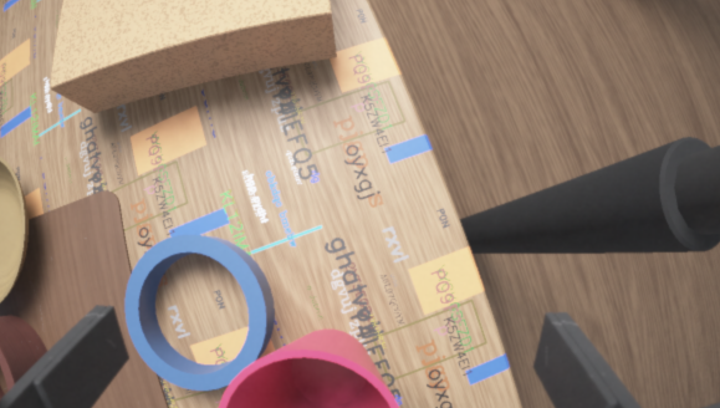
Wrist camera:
What's the depth of the box at [188, 10] in this frame? Tell me briefly.
=> Measured from the camera, the box at [188, 10] is 0.217 metres away.
What's the depth of pixel [440, 81] in this frame? Tell me briefly.
=> Measured from the camera, pixel [440, 81] is 1.146 metres away.
What's the depth of pixel [318, 137] in this frame? Tell me briefly.
=> Measured from the camera, pixel [318, 137] is 0.266 metres away.
What's the depth of pixel [340, 77] in this frame? Tell me briefly.
=> Measured from the camera, pixel [340, 77] is 0.271 metres away.
What's the depth of pixel [123, 14] in this frame? Tell me briefly.
=> Measured from the camera, pixel [123, 14] is 0.219 metres away.
What's the depth of pixel [187, 93] in this frame? Tell me briefly.
=> Measured from the camera, pixel [187, 93] is 0.271 metres away.
What's the range from the camera to pixel [110, 238]? Tell me briefly.
=> Relative to the camera, pixel [110, 238] sits at a depth of 0.258 metres.
